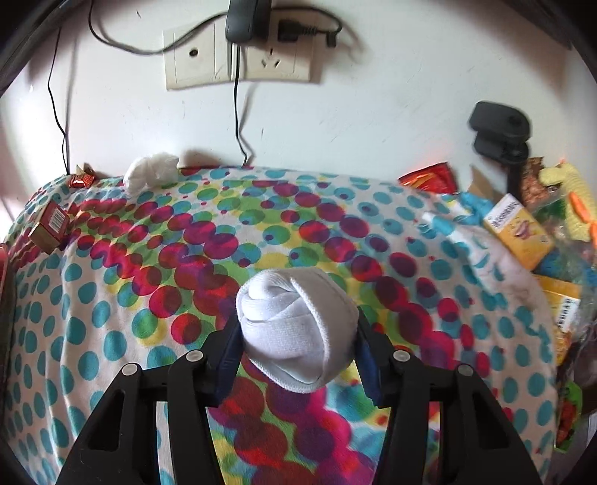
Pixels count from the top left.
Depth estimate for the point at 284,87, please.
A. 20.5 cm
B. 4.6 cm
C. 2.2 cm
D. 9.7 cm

A.

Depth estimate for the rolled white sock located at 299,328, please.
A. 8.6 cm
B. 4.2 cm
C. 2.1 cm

A.

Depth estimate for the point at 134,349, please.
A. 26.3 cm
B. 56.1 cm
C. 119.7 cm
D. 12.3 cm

D.

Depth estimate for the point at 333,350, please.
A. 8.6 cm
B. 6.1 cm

A.

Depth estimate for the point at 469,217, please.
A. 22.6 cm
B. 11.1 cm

A.

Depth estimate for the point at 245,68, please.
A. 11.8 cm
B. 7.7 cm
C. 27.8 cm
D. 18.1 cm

D.

